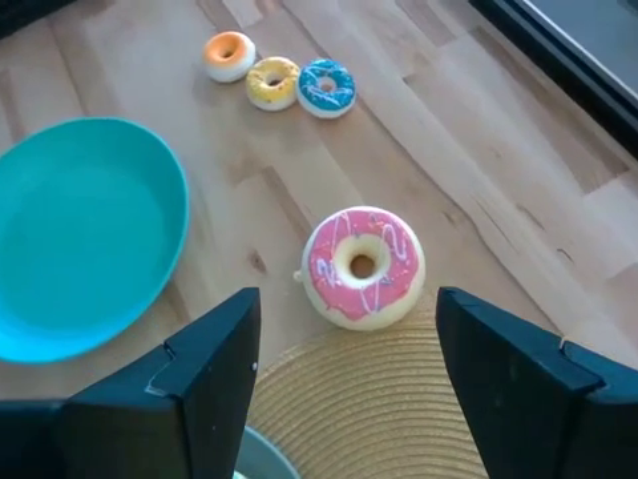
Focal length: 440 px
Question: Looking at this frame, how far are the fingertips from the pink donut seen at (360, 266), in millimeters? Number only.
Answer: 187

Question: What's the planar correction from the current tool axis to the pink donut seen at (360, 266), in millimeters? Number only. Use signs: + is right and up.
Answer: 18, -66

